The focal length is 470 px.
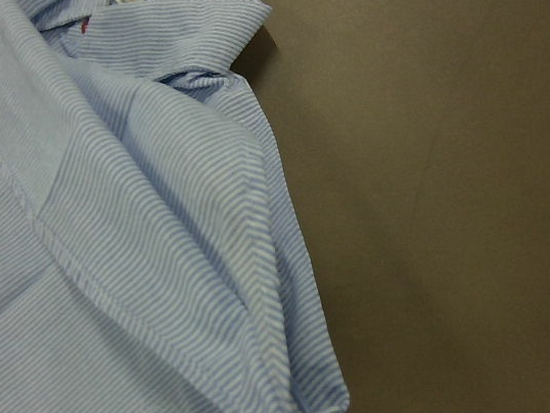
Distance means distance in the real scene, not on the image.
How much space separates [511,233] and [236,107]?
149 millimetres

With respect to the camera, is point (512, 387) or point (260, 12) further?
point (260, 12)

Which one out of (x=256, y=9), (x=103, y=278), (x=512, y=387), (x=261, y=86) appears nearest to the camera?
(x=103, y=278)

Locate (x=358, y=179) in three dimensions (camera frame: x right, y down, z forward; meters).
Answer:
(0.043, -0.014, 0.243)

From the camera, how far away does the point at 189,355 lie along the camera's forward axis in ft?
0.55

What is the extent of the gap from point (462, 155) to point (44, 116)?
0.656ft

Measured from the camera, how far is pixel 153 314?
0.18 m

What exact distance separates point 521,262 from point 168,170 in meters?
0.17

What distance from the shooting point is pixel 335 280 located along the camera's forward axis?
0.24 m

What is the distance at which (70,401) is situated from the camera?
0.22 meters

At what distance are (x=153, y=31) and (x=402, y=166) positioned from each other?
0.15 meters

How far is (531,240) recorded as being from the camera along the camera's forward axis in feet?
0.73

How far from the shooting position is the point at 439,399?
218 millimetres

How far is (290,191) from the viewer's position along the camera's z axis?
0.814 ft

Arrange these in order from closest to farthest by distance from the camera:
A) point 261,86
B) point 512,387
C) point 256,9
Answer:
point 512,387 < point 256,9 < point 261,86

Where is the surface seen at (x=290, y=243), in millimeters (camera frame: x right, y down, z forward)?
(7, 16, 208)

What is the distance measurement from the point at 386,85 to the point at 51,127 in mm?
166

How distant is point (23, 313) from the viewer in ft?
0.75

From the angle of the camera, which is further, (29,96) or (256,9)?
(256,9)

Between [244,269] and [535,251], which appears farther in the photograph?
[535,251]

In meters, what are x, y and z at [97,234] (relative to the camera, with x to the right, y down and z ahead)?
(-0.074, 0.012, 0.198)

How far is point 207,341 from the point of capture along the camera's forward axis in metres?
0.17

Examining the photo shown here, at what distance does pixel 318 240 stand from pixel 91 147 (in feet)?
0.38
